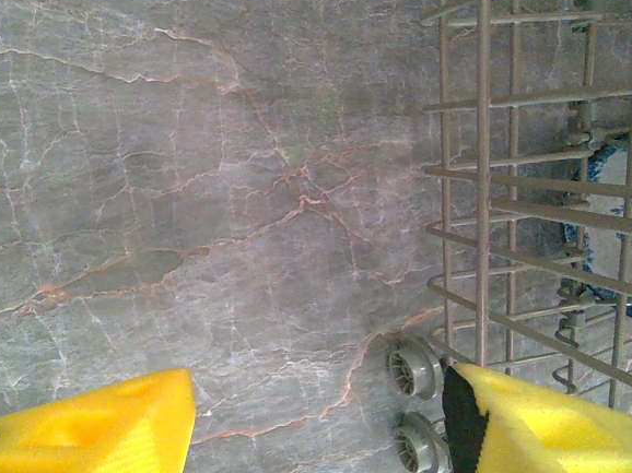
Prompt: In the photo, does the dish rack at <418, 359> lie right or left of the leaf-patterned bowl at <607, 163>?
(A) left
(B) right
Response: (A) left

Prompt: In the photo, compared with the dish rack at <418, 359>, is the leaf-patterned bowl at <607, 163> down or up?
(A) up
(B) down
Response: (A) up

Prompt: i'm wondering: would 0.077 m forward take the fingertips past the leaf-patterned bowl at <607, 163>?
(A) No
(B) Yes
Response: (A) No

